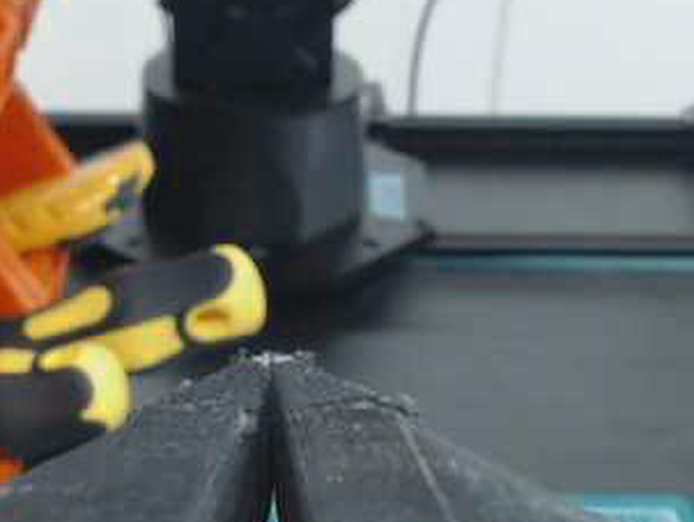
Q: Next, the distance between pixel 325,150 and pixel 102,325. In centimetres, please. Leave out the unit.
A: 37.0
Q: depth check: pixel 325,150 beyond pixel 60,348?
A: Yes
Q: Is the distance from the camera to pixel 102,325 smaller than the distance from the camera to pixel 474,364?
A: Yes
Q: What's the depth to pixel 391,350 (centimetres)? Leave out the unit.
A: 71.2
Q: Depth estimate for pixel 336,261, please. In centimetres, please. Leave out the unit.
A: 74.8
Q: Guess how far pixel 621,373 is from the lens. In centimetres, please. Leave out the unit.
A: 70.6
